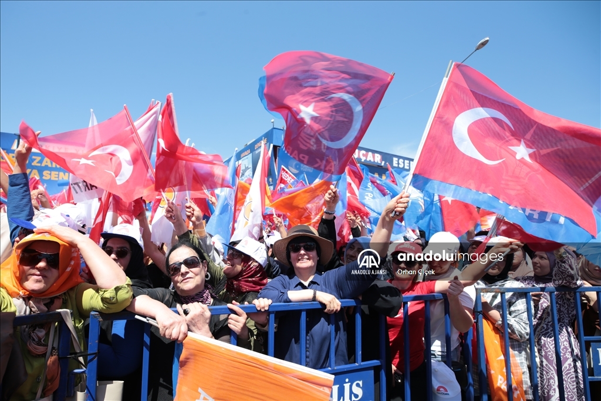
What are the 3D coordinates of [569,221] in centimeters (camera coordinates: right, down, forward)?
(229, 18, 340)

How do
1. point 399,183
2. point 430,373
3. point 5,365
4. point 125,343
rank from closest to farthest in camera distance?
point 5,365 → point 125,343 → point 430,373 → point 399,183

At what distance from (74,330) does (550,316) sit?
398 centimetres

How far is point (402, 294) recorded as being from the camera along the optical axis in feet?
11.4

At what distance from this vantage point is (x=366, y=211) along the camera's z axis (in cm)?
711

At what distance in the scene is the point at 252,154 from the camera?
31438 mm

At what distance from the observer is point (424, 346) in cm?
346

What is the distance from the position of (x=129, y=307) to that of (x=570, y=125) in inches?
155

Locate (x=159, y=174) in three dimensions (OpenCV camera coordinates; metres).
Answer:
(-1.84, -0.34, 5.21)

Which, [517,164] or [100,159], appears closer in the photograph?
[517,164]

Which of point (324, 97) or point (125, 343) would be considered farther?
point (324, 97)

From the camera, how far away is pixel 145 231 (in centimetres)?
483

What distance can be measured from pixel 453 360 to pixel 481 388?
0.97ft

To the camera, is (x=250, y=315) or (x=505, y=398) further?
(x=505, y=398)

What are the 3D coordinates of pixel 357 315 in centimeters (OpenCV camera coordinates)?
(43, 87, 301)

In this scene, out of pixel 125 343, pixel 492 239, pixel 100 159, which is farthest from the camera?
pixel 100 159

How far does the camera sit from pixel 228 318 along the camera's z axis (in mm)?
2623

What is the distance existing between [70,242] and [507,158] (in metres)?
3.56

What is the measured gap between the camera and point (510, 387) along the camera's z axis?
3391mm

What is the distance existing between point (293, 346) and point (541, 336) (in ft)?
8.22

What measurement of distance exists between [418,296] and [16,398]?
9.01 feet

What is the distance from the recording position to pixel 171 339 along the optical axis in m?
2.27

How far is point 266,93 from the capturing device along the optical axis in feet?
13.6
